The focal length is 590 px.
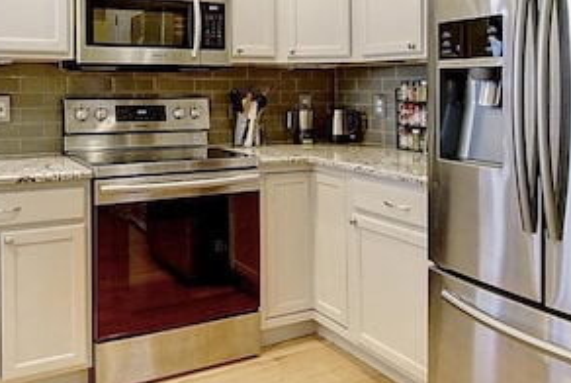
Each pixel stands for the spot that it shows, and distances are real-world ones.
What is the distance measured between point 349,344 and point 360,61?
1388mm

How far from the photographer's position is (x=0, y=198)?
219 centimetres

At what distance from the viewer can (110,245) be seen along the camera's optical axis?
2.42m

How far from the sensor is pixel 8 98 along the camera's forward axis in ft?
8.80

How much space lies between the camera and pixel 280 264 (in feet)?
9.70

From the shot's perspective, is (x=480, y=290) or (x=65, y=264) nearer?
(x=480, y=290)

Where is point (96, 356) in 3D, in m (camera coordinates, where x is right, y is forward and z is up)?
(-0.78, 2.48, -0.66)

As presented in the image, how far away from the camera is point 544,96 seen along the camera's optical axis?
1.56 metres

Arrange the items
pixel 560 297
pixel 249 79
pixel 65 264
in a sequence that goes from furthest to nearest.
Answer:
1. pixel 249 79
2. pixel 65 264
3. pixel 560 297

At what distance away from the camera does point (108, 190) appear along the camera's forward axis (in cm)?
237

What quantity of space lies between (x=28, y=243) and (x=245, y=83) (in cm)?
157

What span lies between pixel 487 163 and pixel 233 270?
1.36 m

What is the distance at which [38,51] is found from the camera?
2.46 meters

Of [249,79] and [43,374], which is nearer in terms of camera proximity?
[43,374]

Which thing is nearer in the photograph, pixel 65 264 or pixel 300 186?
pixel 65 264

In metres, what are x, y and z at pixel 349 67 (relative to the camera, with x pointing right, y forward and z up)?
(0.37, 3.56, 0.76)

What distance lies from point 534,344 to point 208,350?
1.48m

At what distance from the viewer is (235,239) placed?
277 cm

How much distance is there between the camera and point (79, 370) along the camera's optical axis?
99.2 inches

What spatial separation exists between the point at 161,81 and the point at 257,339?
1.38 meters

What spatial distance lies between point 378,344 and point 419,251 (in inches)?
20.1

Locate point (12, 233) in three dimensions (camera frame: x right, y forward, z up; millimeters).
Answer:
(-1052, 2233, -159)

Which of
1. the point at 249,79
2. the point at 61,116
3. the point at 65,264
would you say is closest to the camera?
the point at 65,264
